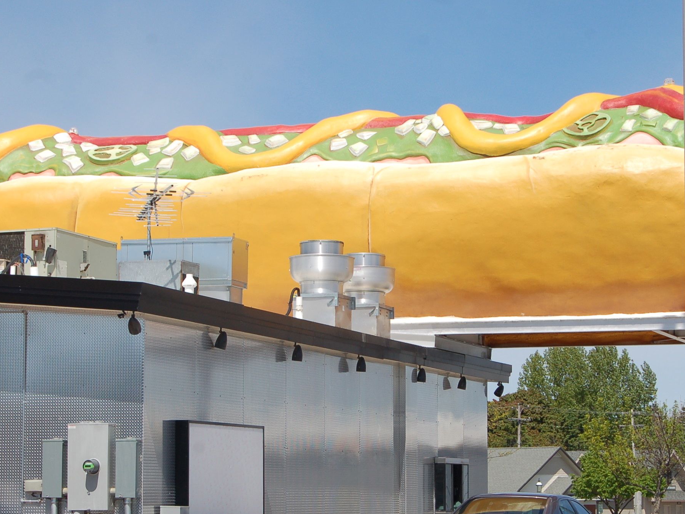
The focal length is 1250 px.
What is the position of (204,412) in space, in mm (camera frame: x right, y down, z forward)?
(-1839, 2085, 16708)

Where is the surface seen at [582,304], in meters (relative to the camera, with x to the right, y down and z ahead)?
(4.79, 0.94, 24.82)

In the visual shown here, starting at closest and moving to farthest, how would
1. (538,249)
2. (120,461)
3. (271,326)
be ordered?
1. (120,461)
2. (271,326)
3. (538,249)

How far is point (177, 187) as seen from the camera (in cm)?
2763

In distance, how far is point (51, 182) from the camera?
94.3 ft

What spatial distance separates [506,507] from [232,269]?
281 inches

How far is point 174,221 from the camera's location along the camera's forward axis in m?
27.4

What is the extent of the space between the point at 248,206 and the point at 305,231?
1.47m

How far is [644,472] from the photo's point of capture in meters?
53.0

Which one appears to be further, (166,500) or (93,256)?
(93,256)

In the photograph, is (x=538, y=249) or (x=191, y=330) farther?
(x=538, y=249)

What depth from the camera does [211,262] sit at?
2245 centimetres

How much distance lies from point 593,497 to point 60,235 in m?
41.5

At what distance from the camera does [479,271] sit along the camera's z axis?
83.1ft

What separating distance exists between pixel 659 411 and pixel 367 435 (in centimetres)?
3684

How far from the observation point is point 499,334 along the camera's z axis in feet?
83.8

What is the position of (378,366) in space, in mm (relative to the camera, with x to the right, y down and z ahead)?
(626, 1907, 21764)

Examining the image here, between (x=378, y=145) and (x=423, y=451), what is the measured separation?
23.8 ft

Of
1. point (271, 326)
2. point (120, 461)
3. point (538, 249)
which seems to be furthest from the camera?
point (538, 249)

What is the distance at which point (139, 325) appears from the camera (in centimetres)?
1527

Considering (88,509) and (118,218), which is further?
(118,218)

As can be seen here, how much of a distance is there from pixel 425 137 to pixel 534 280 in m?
4.21

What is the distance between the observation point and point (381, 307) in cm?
2345
